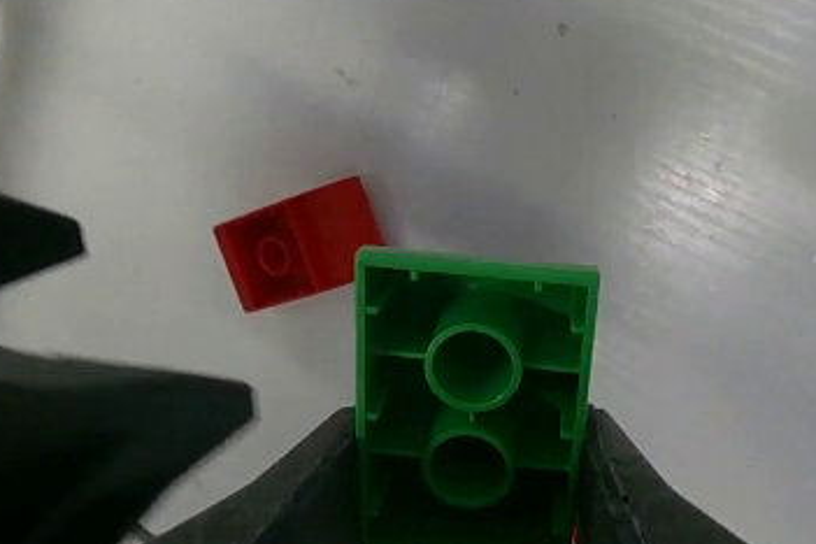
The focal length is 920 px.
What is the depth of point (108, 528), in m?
0.195
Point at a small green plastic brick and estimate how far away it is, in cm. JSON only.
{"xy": [473, 347], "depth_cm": 13.2}
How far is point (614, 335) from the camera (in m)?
0.269
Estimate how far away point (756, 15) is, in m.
0.222
